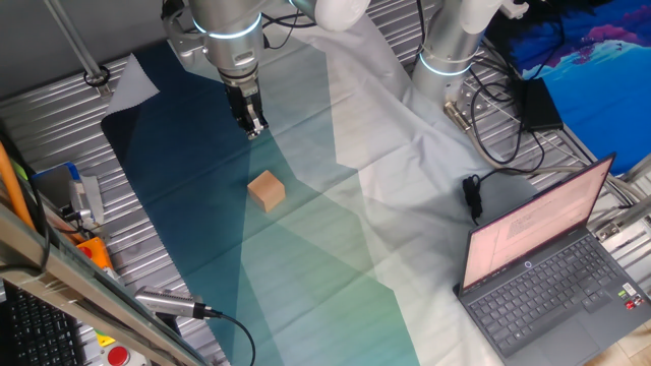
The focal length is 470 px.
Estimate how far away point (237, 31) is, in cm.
67.8
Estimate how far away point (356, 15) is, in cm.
66.0
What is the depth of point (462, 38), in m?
0.982
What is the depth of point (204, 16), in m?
0.653
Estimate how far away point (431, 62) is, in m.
1.069
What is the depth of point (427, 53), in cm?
106.2
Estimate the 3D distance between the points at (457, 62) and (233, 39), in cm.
56.2
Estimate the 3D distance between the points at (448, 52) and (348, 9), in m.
0.456
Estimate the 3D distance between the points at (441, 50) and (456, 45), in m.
0.034
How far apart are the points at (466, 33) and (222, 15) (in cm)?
54.6
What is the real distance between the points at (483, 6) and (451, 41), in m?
0.106
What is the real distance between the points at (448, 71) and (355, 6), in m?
0.493
